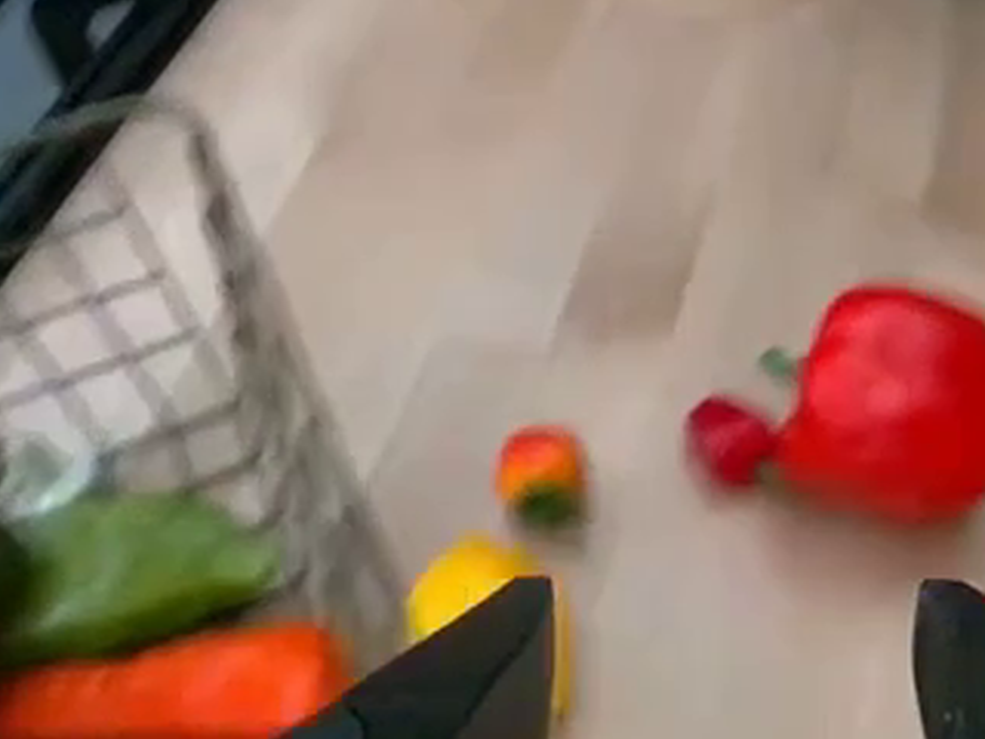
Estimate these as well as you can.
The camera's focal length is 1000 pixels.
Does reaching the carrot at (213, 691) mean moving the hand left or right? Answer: Confirmed: left.
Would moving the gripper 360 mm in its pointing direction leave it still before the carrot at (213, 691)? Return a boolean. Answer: False
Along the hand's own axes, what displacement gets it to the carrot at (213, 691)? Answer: It's 129 mm to the left, 108 mm down and 151 mm forward.
